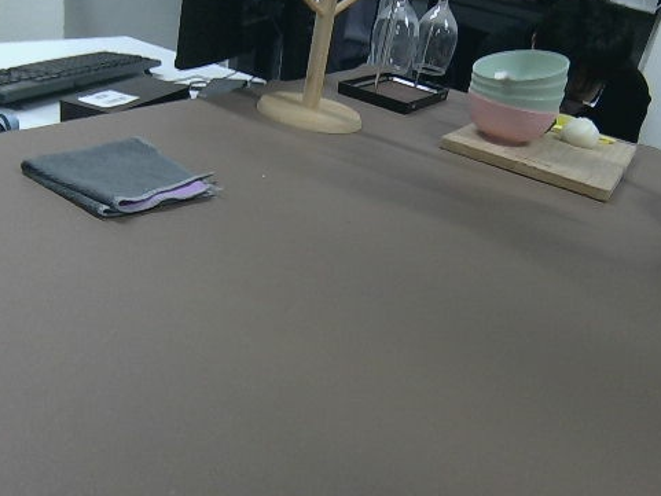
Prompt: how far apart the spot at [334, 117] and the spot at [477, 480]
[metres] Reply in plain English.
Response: Straight-line distance, the spot at [334, 117] to the spot at [477, 480]: 0.748 m.

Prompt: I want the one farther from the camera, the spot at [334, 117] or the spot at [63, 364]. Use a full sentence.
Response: In terms of distance to the camera, between the spot at [334, 117] and the spot at [63, 364] the larger belongs to the spot at [334, 117].

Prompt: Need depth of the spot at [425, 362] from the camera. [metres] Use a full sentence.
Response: The spot at [425, 362] has a depth from the camera of 0.486 m.

